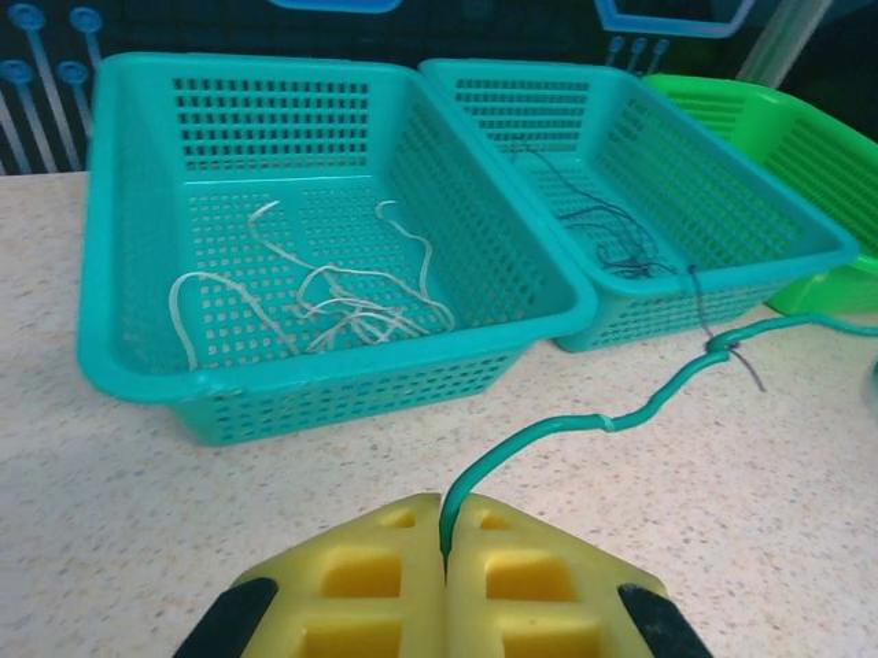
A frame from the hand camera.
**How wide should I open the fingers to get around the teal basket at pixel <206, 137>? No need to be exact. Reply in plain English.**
Measured across, the teal basket at pixel <206, 137> comes to 268 millimeters.

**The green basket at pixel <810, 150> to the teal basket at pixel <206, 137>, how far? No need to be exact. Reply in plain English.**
The distance separating the green basket at pixel <810, 150> and the teal basket at pixel <206, 137> is roughly 711 millimeters.

